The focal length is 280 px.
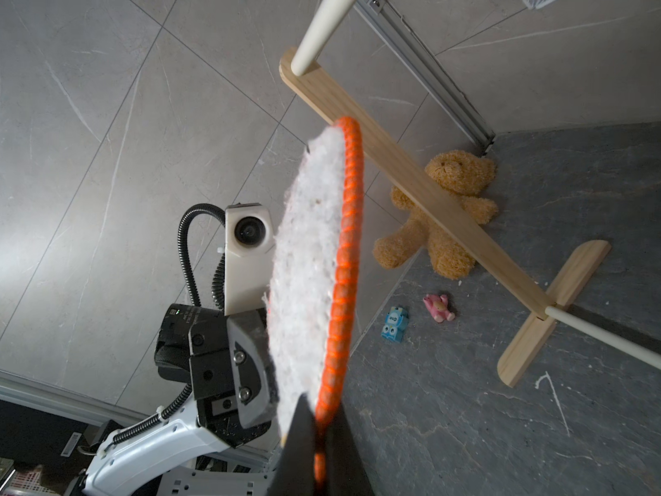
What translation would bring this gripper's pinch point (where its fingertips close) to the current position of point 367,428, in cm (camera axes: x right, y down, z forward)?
(7.7, 29.4, 47.4)

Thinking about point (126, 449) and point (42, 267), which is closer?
point (126, 449)

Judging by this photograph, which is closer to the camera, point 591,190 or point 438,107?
point 591,190

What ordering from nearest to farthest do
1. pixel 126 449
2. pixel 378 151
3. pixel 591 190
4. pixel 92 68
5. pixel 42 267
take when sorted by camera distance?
pixel 378 151 < pixel 126 449 < pixel 591 190 < pixel 92 68 < pixel 42 267

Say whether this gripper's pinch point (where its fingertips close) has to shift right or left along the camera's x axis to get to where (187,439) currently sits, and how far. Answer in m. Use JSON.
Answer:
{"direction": "left", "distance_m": 0.157}

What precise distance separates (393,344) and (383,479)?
0.739 feet

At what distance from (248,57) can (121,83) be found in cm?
23.8

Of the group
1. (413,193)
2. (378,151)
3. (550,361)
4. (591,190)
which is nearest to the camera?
(378,151)

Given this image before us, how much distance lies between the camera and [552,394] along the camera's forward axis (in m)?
0.36

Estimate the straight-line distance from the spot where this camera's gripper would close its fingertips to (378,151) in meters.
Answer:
0.22

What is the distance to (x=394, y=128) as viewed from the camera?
0.66 m

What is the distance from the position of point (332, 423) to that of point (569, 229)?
0.52m

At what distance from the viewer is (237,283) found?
194 millimetres

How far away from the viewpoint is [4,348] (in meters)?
0.56

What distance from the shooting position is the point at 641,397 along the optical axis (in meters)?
0.30

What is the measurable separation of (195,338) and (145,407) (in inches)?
26.98

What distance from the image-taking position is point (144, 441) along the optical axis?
317 millimetres

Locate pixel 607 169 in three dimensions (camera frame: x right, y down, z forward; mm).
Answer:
(421, -111, 436)

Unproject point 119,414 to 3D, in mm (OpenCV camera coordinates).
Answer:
(-508, 373, 649)

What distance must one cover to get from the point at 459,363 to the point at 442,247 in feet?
0.62

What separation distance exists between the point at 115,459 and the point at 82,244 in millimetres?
417

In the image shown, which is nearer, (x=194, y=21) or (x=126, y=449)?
(x=126, y=449)

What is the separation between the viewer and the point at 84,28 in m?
0.47

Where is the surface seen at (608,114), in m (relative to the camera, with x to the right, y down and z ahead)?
(0.459, -0.206, 0.475)

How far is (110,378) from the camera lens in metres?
0.63

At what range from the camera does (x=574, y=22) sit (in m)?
0.40

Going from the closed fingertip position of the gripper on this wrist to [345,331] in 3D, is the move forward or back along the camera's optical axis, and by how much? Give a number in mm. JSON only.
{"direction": "back", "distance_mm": 32}
